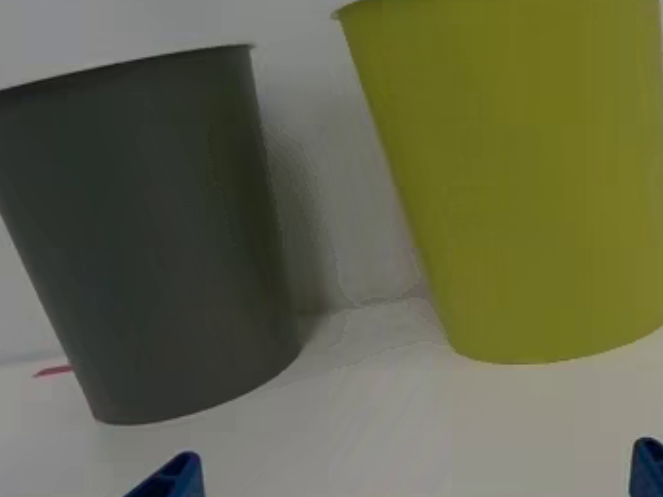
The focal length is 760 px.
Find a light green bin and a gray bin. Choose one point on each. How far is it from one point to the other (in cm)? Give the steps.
Light green bin: pixel (525, 154), depth ≈ 42.1 cm
Gray bin: pixel (152, 238), depth ≈ 47.2 cm
Difference in the image plane ≈ 23.1 cm
Depth difference = 47.2 − 42.1 = 5.1 cm
Total distance = √(difference in the image plane² + depth difference²) = √(23.1² + 5.1²) = 23.7 cm
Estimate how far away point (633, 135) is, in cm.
43.2
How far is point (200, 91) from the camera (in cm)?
47.2
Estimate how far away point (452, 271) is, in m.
0.471
